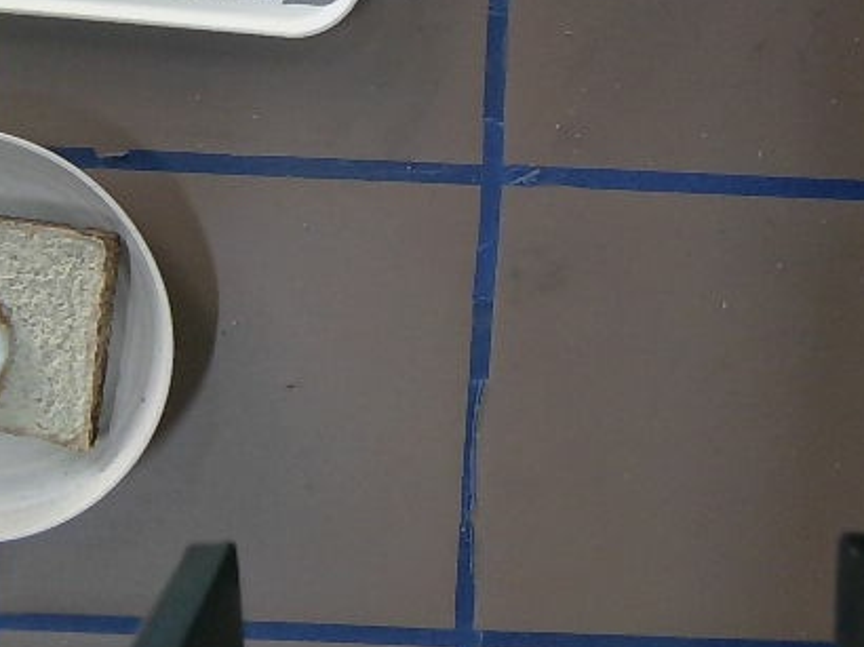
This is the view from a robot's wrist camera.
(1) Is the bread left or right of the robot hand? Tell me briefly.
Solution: Looks like left.
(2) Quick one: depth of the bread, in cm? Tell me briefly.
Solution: About 45.3 cm from the camera.
